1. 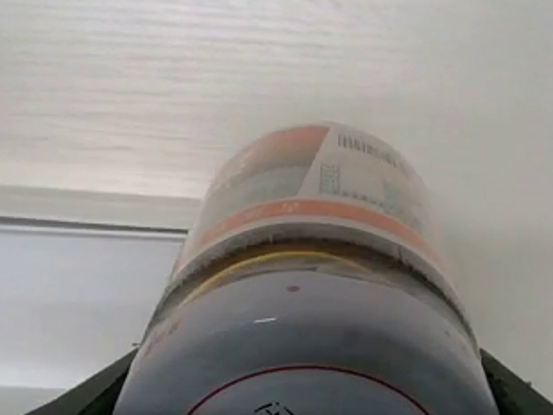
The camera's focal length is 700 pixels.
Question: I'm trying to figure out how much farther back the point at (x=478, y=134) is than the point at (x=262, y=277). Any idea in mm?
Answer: The gap is 199 mm.

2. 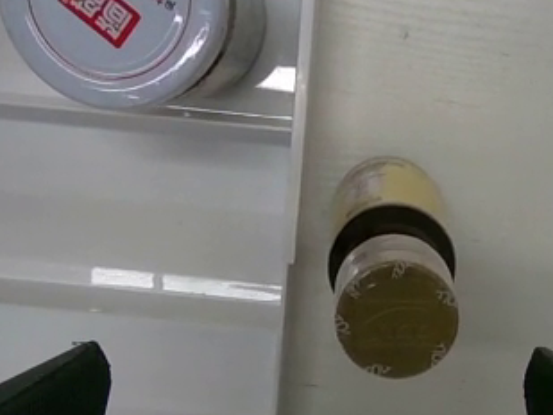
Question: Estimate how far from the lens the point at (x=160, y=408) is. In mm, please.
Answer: I'd say 324 mm.

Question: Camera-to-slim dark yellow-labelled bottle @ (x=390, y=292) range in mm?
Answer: That's 158 mm.

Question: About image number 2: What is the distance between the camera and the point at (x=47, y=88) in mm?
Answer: Its depth is about 302 mm.

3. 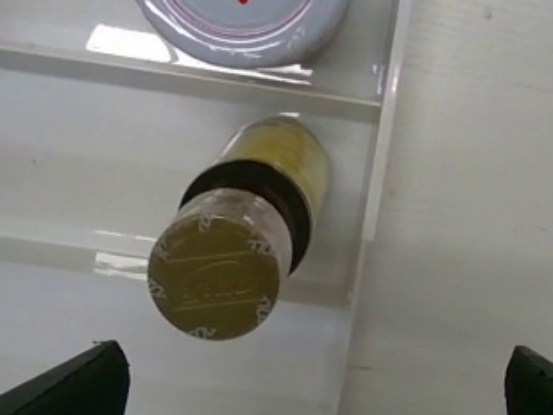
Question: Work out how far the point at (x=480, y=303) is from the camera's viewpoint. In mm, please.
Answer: Around 300 mm.

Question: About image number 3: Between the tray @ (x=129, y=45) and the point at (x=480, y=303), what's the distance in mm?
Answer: That's roughly 181 mm.

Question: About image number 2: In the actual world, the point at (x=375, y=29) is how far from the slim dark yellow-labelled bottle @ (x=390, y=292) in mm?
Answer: My estimate is 158 mm.

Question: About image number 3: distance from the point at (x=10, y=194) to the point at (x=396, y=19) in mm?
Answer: About 174 mm, straight-line.

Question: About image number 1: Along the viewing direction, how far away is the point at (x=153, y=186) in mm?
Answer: It's about 308 mm away.

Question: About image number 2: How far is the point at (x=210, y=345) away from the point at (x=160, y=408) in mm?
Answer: They're about 41 mm apart.

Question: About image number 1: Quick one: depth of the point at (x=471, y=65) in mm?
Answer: 298 mm.

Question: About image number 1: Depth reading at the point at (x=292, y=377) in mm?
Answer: 94 mm or so.

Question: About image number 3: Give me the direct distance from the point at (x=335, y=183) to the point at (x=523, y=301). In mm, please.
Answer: Estimated: 98 mm.

